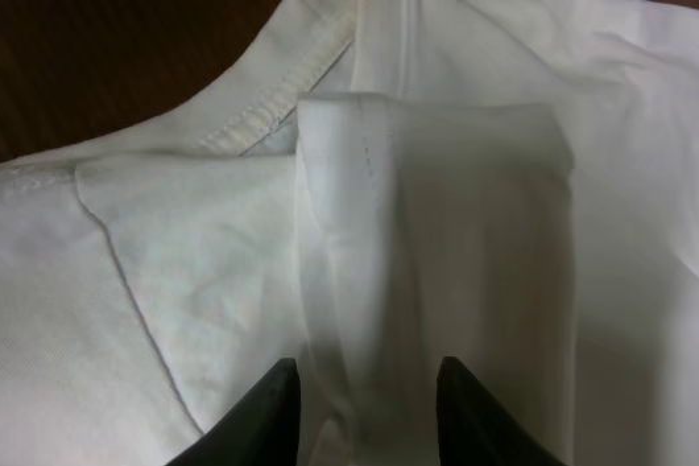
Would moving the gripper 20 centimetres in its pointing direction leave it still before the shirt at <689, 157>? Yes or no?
no
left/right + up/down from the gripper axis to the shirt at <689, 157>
119 millimetres right, then 32 millimetres up
